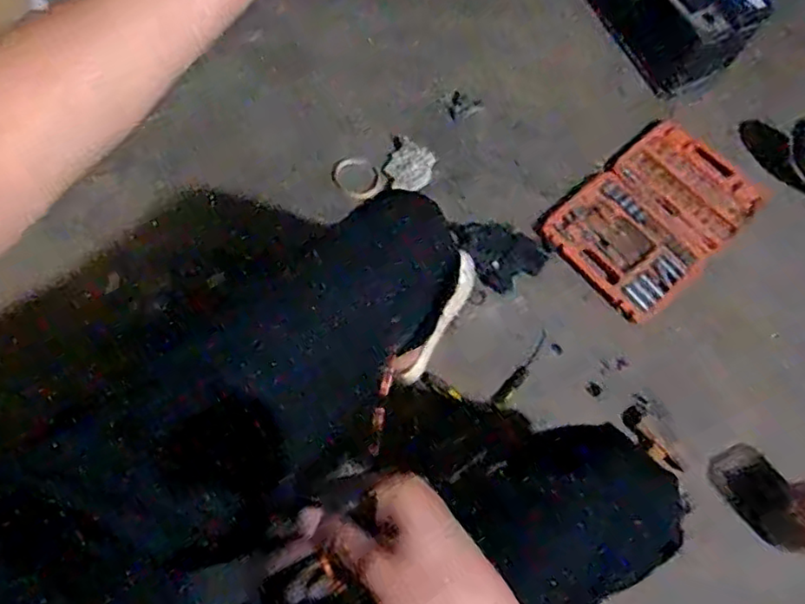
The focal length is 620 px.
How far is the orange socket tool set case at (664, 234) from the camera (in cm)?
115.2
